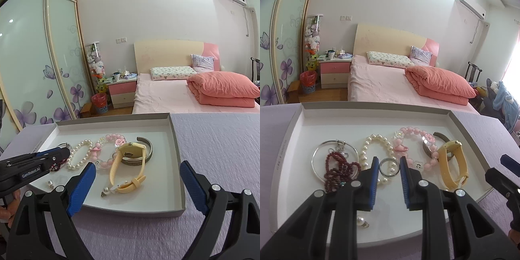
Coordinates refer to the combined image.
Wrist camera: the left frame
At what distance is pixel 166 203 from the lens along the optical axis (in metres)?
0.14

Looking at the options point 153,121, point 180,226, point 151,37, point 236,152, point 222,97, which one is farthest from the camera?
point 151,37

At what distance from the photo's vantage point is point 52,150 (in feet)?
0.58

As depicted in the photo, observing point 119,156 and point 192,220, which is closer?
point 192,220

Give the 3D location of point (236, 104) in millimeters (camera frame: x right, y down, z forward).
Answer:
(926, -231, 768)

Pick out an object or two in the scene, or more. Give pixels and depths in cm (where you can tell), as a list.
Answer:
- pink bead bracelet [108,138]
- yellow watch [126,170]: 20.1 cm
- pearl bracelet [78,156]
- white shallow tray [176,152]: 18.3 cm
- metal cuff [148,152]

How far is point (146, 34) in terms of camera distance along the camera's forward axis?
1.54m

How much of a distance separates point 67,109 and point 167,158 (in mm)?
1619

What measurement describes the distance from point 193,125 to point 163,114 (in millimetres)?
78

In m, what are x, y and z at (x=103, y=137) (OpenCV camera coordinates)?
(-0.058, 0.017, 0.266)

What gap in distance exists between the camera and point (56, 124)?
327mm

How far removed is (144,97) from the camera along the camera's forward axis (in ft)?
3.83

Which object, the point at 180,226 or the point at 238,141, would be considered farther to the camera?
the point at 238,141

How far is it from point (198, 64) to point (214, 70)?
0.38m

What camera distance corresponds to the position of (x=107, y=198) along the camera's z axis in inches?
6.45

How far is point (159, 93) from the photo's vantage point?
1199 millimetres

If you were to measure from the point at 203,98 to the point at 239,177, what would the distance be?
0.93 metres

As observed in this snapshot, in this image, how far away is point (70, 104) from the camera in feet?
5.09
